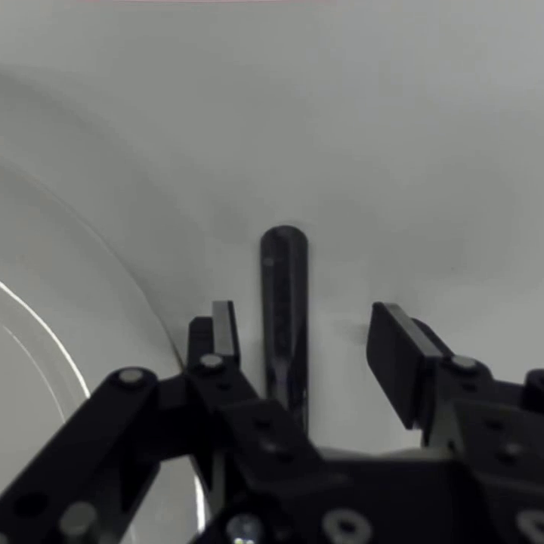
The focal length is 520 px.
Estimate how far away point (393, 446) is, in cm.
17.0
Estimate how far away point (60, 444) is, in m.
0.095
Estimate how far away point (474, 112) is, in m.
0.168
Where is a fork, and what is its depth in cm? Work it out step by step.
Location: (285, 303)
Edge pixels: (262, 329), (308, 329)
Size in the image = 308 − 262 = 46 px
Physical size ≈ 1.5 cm
Depth = focal length × physical size ÷ size in the image = 520 × 1.5 ÷ 46 = 17.0 cm
